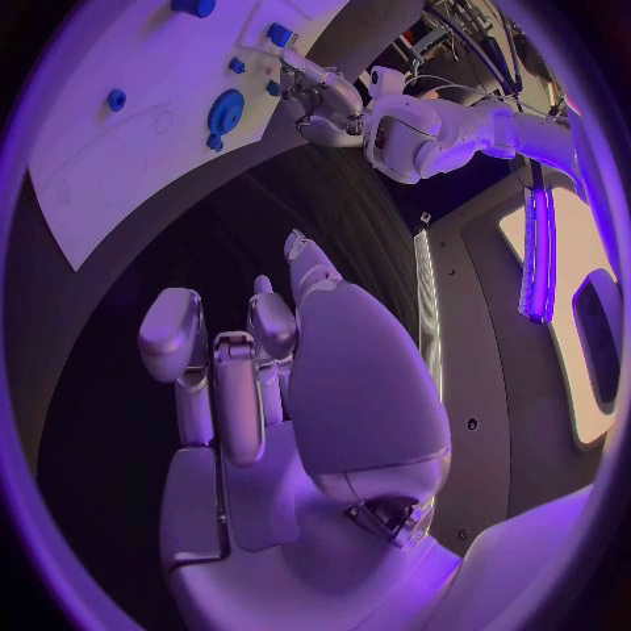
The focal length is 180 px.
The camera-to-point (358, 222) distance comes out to 1.31 m.
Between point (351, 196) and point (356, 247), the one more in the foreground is point (356, 247).
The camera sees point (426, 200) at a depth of 2.35 m.
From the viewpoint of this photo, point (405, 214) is 2.59 m away.
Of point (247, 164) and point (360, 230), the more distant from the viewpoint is point (360, 230).
